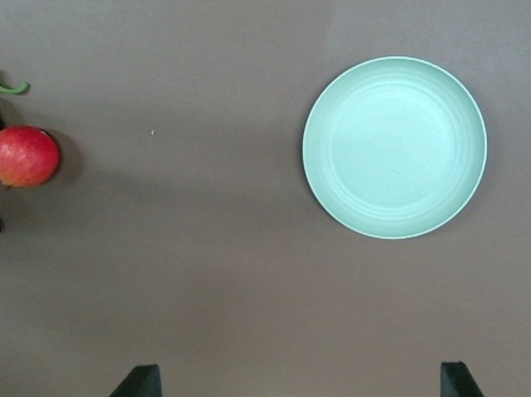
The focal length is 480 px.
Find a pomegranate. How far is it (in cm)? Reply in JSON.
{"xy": [22, 156], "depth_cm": 57.5}
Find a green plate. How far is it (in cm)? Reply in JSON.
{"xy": [396, 146], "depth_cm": 59.3}
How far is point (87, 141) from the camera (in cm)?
63.1
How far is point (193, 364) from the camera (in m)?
0.694
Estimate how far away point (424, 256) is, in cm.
63.0
